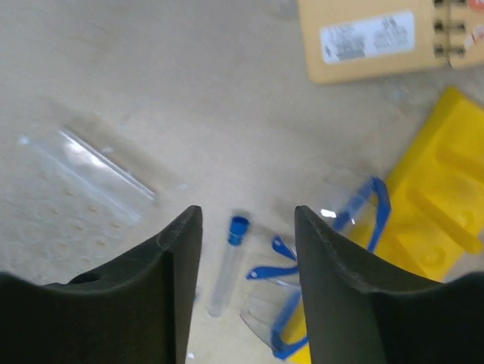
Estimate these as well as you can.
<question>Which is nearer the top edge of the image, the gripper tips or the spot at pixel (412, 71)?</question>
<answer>the spot at pixel (412, 71)</answer>
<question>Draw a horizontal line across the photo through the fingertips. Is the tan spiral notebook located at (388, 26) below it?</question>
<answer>no</answer>
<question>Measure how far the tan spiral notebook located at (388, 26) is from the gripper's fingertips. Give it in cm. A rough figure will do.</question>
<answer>around 13 cm</answer>
